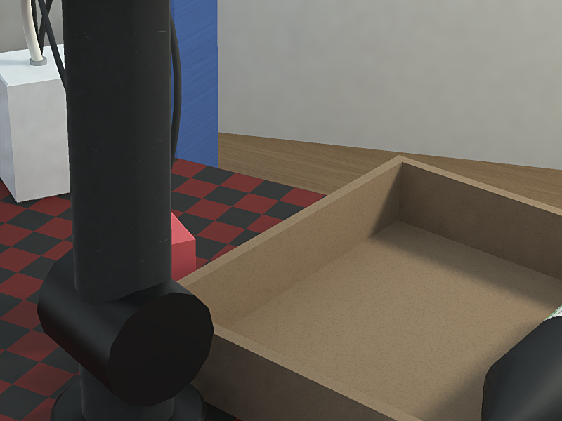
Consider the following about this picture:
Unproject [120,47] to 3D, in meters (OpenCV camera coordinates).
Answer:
(-0.108, -0.110, 0.842)

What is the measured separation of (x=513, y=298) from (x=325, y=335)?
20.4 cm

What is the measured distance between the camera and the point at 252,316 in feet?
3.964

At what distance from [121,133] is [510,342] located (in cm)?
48.2

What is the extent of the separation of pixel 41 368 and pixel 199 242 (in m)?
0.273

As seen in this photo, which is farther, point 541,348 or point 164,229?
point 541,348

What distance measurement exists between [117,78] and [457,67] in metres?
2.703

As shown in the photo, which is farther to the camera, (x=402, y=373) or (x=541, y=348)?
(x=402, y=373)

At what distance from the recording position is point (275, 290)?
123.6cm

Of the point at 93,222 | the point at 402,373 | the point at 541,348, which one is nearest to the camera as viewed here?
the point at 93,222

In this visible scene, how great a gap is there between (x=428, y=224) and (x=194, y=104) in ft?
6.435

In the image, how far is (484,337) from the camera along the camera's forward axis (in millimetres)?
1182

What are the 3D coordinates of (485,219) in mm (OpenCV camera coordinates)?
(215, 10, 1314)

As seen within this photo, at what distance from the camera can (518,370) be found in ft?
3.245

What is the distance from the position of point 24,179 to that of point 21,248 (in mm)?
112

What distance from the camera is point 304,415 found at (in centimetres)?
101.3

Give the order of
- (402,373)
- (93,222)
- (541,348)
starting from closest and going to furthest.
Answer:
(93,222) < (541,348) < (402,373)

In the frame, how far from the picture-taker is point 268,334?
46.47 inches

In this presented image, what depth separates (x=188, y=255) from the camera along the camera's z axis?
1.147 metres

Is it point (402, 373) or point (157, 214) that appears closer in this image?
point (157, 214)

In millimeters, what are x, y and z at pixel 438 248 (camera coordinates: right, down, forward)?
(169, 41, 1334)

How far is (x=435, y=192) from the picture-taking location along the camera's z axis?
134.3 cm

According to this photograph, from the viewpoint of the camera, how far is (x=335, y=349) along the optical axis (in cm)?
116.0
